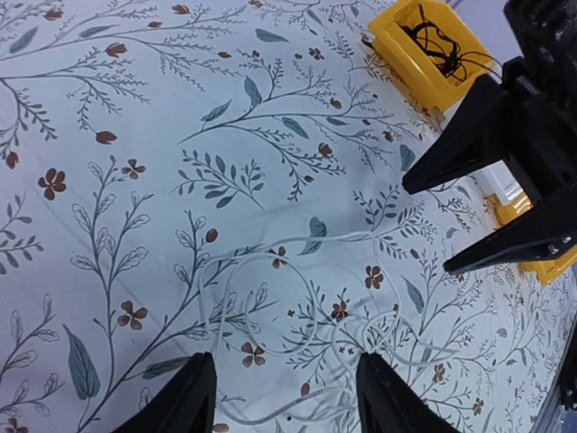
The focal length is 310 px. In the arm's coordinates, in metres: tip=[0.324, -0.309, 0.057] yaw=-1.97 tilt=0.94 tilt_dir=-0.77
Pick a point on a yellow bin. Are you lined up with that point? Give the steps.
Yellow bin: pixel (416, 76)
Going straight down, the gripper lands at: (237, 357)
Gap right in the picture ≈ 0.158 m
Gap up in the picture ≈ 0.245 m
Picture right, in the arm's axes = (cos(yaw), sin(yaw)) = (cos(-1.97), sin(-1.97)) = (-0.389, -0.921)
Picture up, in the arm's axes = (-sin(yaw), cos(yaw)) = (0.921, -0.389)
Move = gap right × picture right + gap up × picture up = 0.158 × (-0.389, -0.921) + 0.245 × (0.921, -0.389) = (0.164, -0.241) m
New position = tip + move = (0.324, -0.309) + (0.164, -0.241) = (0.488, -0.550) m
Distance to move = √(0.164² + (-0.241)²) = 0.292 m
Lined up (within 0.02 m)? 0.292 ≥ 0.02, so no
